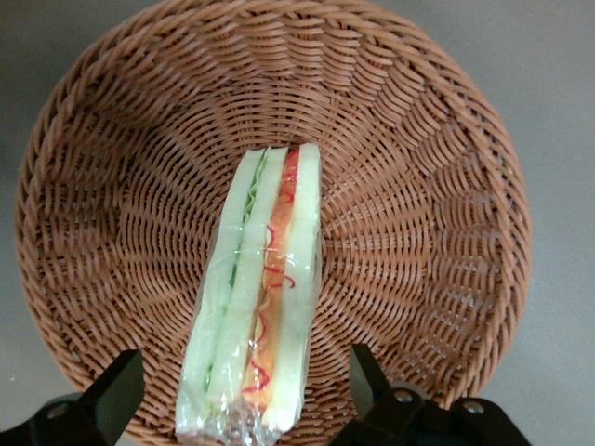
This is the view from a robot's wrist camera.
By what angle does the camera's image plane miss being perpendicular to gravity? Around 11°
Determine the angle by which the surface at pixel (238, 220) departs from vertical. Around 41°
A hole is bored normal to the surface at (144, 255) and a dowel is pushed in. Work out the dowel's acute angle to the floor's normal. Around 4°
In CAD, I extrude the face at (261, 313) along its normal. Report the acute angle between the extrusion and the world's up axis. Around 44°
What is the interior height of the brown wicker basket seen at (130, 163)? Around 4.5 cm
